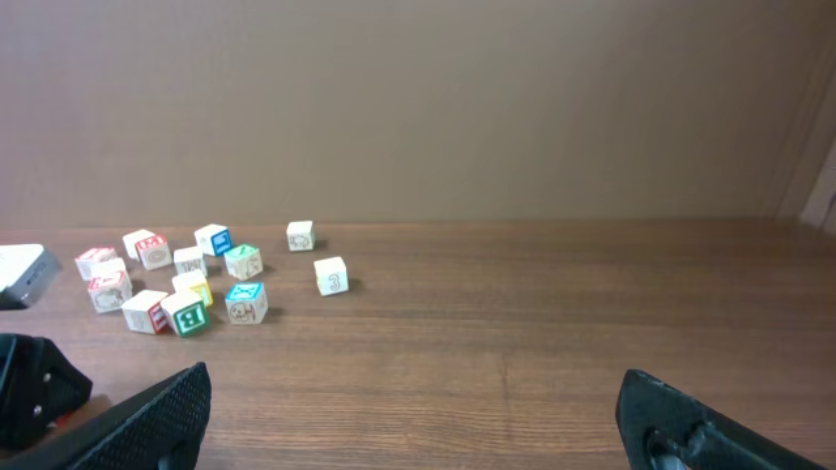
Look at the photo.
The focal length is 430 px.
Taken left-right from the claw, the baseball cube at (248, 295) is located 6.4 inches to the left.
Looking down the gripper's axis, the fingertips are behind the baseball cube at (248, 295) by 10.9 inches.
